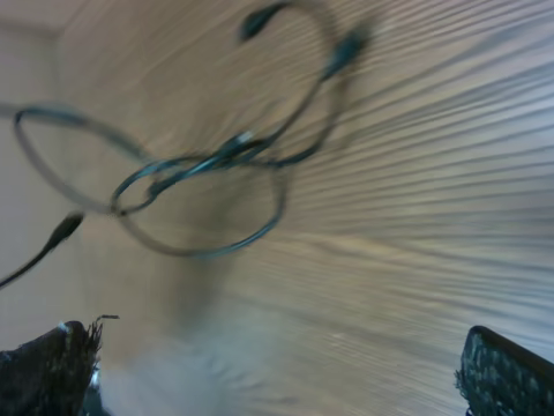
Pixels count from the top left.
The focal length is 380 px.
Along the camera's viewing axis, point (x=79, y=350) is 86 mm out.
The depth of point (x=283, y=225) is 342 mm.
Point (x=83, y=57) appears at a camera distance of 668 mm.
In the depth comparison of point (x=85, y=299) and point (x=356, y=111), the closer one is point (x=356, y=111).
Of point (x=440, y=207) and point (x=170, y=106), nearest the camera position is point (x=440, y=207).
